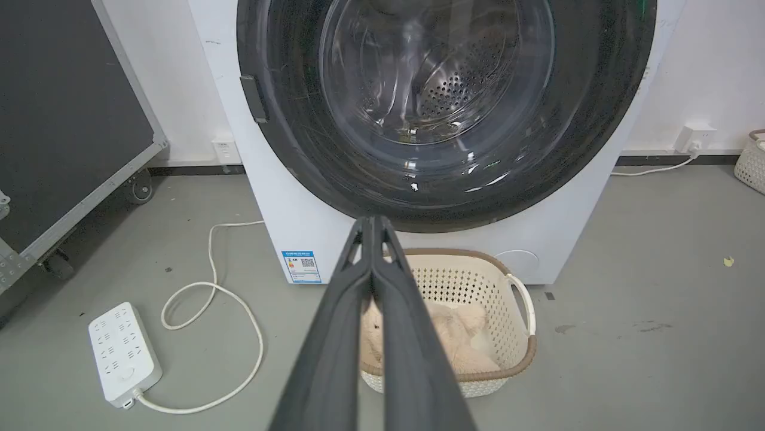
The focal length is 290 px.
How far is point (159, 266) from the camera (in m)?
0.814
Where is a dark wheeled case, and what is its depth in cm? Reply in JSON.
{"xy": [65, 120], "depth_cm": 74.2}
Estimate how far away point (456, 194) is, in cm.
45.5
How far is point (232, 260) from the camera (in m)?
0.807
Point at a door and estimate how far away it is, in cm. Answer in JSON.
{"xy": [287, 120], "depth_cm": 40.6}
